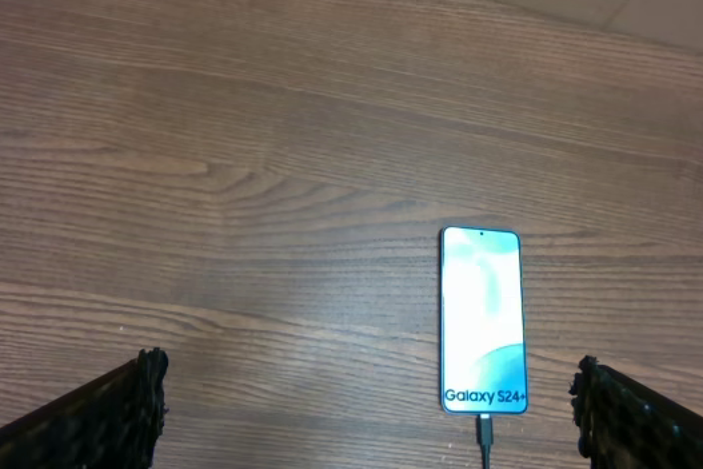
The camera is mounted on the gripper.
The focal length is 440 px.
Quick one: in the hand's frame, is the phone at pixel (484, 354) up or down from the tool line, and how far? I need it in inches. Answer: You'd move 7.2 in down.
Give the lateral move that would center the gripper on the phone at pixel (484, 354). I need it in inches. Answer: Close to 3.7 in to the right.
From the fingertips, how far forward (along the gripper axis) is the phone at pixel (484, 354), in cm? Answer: About 21.1 cm, forward only.
